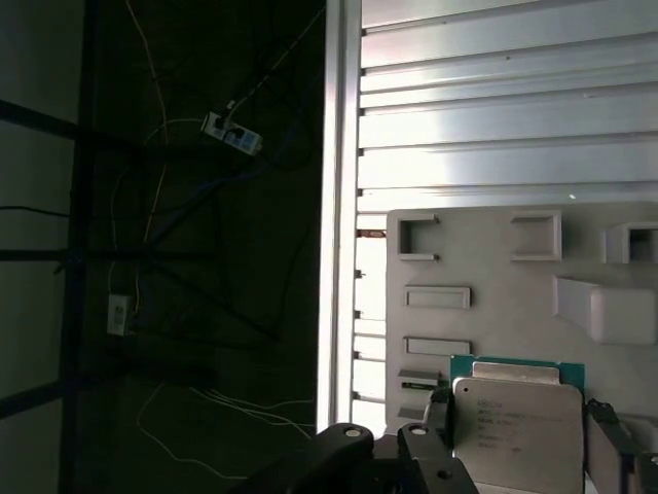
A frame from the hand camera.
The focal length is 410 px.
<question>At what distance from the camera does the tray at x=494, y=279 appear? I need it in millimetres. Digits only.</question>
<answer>341</answer>
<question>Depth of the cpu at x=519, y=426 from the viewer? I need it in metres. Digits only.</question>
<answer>0.142</answer>
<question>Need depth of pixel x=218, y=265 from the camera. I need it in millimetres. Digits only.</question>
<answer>1314</answer>
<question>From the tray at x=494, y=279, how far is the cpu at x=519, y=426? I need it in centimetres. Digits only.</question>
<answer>21.5</answer>
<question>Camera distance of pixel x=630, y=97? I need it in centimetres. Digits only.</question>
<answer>32.5</answer>
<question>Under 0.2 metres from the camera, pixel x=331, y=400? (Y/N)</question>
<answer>N.</answer>
